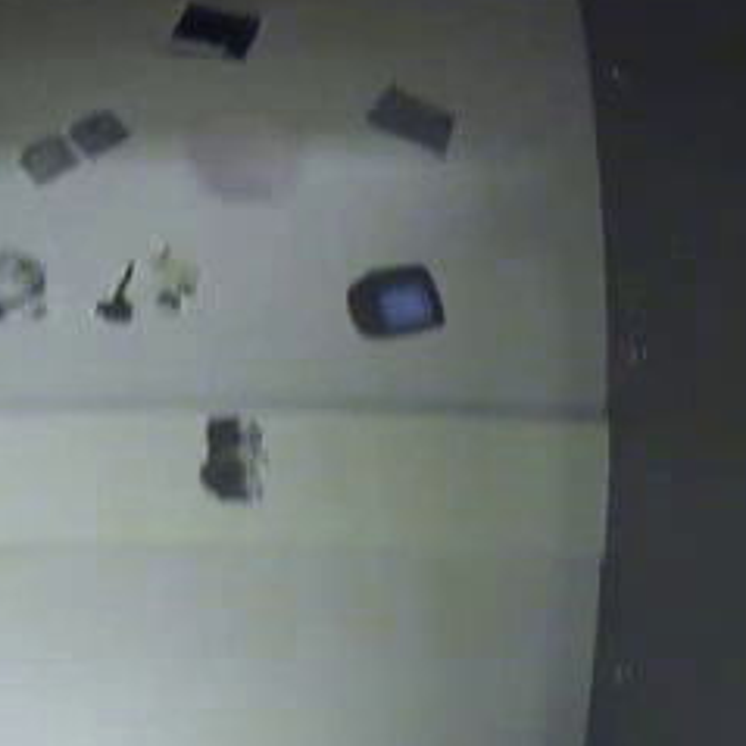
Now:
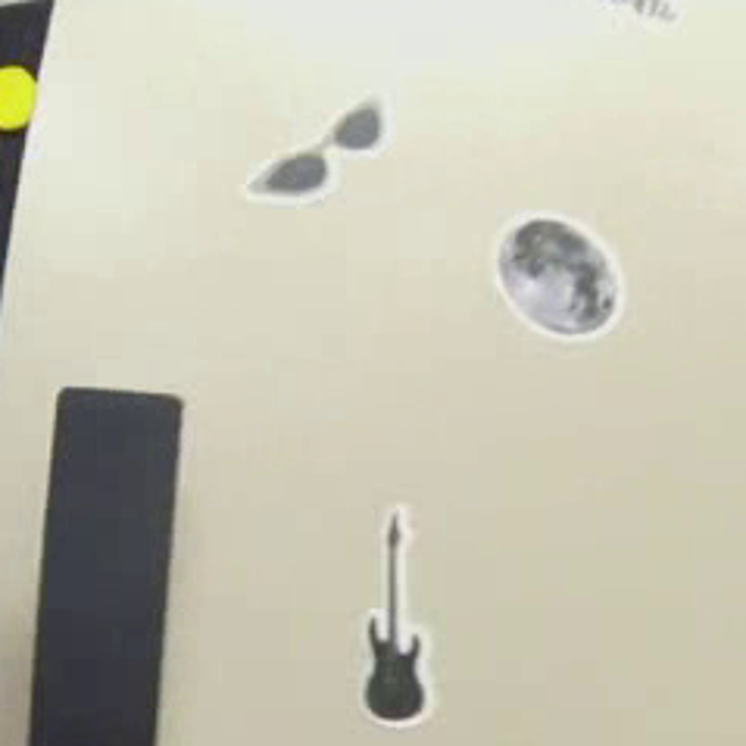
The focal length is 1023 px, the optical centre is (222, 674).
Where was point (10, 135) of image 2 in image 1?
out of view
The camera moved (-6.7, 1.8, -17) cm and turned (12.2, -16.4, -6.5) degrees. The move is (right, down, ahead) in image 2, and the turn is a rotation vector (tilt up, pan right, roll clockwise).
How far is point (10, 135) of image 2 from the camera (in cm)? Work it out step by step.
Match in image 1: out of view, so can't triangulate
Depth by eye: about 91.7 cm
